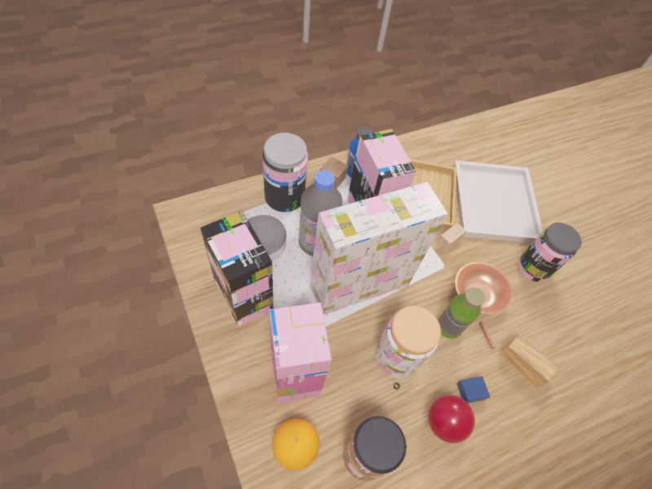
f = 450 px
Could you tell me how far apart the box at x=299, y=351 and the jar at x=284, y=171 really are? -> 338 millimetres
Give the depth of point x=311, y=205 relative to the camera. -> 713 millimetres
Depth of point x=261, y=282 minus depth of the box at x=299, y=351? -> 118 millimetres
How far off is the ball at x=451, y=419 from whoever took this picture? -> 636 millimetres
Compute the depth of the jar at x=284, y=171 in camera coordinates. -> 766 millimetres
Measure how far the ball at x=451, y=419 and point x=178, y=336 are from each other. -> 1060 millimetres
camera distance: point x=508, y=480 less than point x=178, y=336? Return a boolean. -> true
How far away does point x=34, y=416 sit from the point where this was shot? -> 1310 millimetres
